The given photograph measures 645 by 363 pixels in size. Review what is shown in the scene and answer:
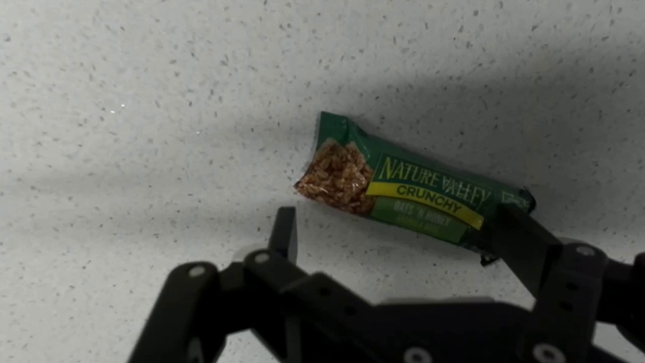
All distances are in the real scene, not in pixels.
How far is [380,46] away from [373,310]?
5.67 inches

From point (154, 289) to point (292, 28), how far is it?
0.19 metres

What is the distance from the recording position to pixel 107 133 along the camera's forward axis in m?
0.21

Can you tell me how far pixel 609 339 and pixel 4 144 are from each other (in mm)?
412

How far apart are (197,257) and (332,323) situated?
180 millimetres

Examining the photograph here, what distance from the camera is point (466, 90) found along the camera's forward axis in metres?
0.20

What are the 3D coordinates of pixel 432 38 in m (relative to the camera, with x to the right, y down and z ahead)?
(0.054, -0.070, 0.186)

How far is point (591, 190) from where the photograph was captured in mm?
220

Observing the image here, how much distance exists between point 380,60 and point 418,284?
0.15 metres

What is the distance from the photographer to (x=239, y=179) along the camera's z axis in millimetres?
217

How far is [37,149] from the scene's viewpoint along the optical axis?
21.0 cm

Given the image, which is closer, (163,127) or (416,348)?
(416,348)

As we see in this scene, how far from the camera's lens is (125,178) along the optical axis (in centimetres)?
21.7

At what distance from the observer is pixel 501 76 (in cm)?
19.4

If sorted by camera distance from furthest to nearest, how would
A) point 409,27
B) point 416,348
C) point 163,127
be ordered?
1. point 163,127
2. point 409,27
3. point 416,348

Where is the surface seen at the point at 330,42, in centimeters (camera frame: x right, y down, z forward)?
(0.2, -6.9, 18.7)

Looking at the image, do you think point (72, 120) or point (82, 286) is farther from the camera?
point (82, 286)

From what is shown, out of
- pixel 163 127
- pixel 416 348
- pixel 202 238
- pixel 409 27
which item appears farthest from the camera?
pixel 202 238

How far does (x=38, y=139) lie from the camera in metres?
0.21

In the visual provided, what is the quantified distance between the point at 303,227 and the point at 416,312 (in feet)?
0.47

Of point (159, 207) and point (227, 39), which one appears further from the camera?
point (159, 207)

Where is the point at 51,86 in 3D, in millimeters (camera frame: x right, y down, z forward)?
(-146, -48, 196)

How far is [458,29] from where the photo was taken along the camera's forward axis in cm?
18.5
